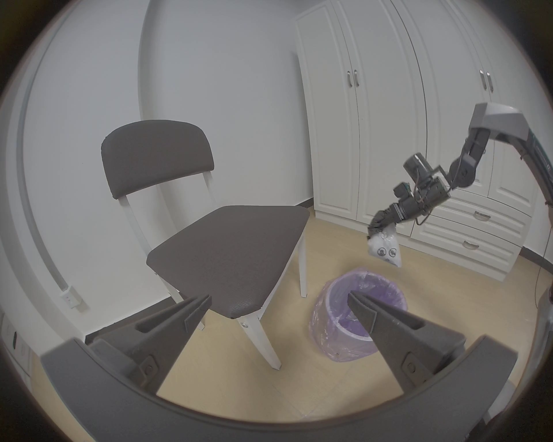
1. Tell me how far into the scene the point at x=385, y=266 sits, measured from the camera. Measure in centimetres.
70.3 centimetres
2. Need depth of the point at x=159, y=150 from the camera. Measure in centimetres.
35.3 centimetres
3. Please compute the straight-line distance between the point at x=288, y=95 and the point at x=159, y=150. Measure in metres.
1.183 metres
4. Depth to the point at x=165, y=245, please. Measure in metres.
0.372 metres
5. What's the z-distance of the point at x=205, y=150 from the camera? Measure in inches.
20.2 inches
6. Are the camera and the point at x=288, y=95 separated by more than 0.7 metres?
yes
